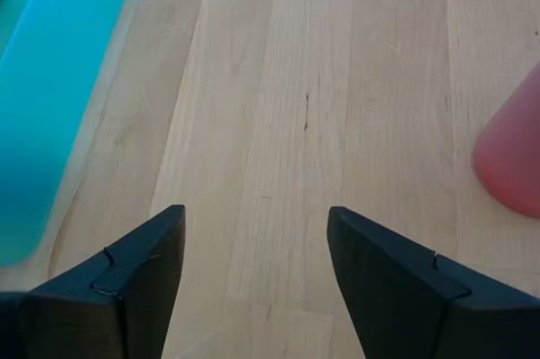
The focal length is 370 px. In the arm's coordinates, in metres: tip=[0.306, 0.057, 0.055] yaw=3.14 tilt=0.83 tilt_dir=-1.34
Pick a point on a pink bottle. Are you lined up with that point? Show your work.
Pink bottle: pixel (529, 149)
Spot straight below the gripper: (279, 260)
Offset right in the picture ≈ 0.090 m
Offset up in the picture ≈ 0.026 m
Picture right, in the arm's axes = (cos(yaw), sin(yaw)) = (cos(3.14), sin(3.14)) = (-1.000, 0.002)
Picture up, in the arm's axes = (-sin(yaw), cos(yaw)) = (-0.002, -1.000)
Move = offset right × picture right + offset up × picture up = 0.090 × (-1.000, 0.002) + 0.026 × (-0.002, -1.000) = (-0.090, -0.026) m
Target = tip + move = (0.306, 0.057) + (-0.090, -0.026) = (0.216, 0.031) m
Length of the move = √((-0.090)² + (-0.026)²) = 0.094 m
Lined up (within 0.02 m)? 0.094 ≥ 0.02, so no
